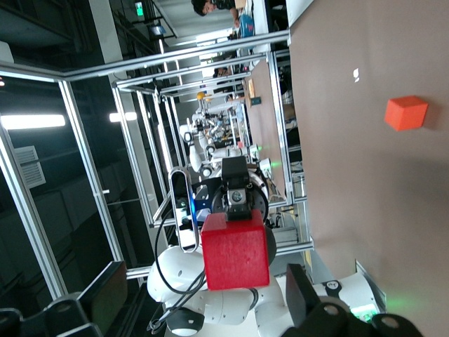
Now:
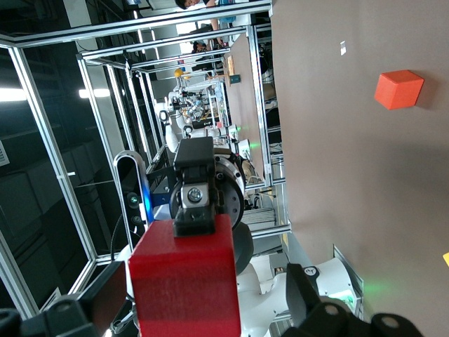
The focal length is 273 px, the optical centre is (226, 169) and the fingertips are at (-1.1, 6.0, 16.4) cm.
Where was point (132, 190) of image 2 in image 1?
[183, 196]
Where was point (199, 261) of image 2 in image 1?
[243, 233]
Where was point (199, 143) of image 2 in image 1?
[237, 160]
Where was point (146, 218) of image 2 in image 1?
[192, 219]
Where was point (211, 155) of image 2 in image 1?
[246, 169]
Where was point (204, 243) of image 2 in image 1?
[246, 224]
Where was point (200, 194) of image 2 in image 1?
[241, 196]
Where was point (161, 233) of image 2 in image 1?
[217, 219]
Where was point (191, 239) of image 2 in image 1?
[237, 222]
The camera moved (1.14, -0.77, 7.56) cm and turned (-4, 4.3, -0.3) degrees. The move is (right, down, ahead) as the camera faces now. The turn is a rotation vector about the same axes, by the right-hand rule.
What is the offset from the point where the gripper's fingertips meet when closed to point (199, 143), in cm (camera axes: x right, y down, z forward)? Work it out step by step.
Same point in image 1: (237, 160)
Lens distortion: small
With the camera's turn undone = (237, 160) rotated by (4, -4.3, 0.3) degrees = (217, 141)
Parallax in x = 217 - 199 = 18 px
Pixels from centre = 217 - 226 = -9 px
Depth = (focal length · move right - pixels from centre · move ahead) / parallax = (273 · 1.14 - (-9) · 7.56) / 18 = (311.22 - (-68.04)) / 18 = 379.26 / 18 = 21.1 cm
Right of the camera = (x - centre x) · depth / focal length = (199 - 226) · 21.1 / 273 = -2.1 cm
Down from the camera = (y - centre y) · depth / focal length = (143 - 169) · 21.1 / 273 = -2.0 cm
From the fingertips = (right, down, depth) - fingertips = (-2.1, -2.0, 21.1) - (-1.1, 6.0, 16.4) = (-1.0, -8.0, 4.7) cm
Between the fingers? no
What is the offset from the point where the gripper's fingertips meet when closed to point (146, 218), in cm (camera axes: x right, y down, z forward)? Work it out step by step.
Same point in image 1: (192, 219)
Lens distortion: small
With the camera's turn undone = (192, 219) rotated by (4, -4.3, 0.3) degrees = (171, 200)
Parallax in x = 171 - 146 = 25 px
Pixels from centre = 171 - 226 = -55 px
Depth = (focal length · move right - pixels from centre · move ahead) / parallax = (273 · 1.14 - (-55) · 7.56) / 25 = (311.22 - (-415.8)) / 25 = 727.02 / 25 = 29.1 cm
Right of the camera = (x - centre x) · depth / focal length = (146 - 226) · 29.1 / 273 = -8.5 cm
Down from the camera = (y - centre y) · depth / focal length = (218 - 169) · 29.1 / 273 = 5.2 cm
From the fingertips = (right, down, depth) - fingertips = (-8.5, 5.2, 29.1) - (-1.1, 6.0, 16.4) = (-7.4, -0.8, 12.7) cm
Between the fingers? no
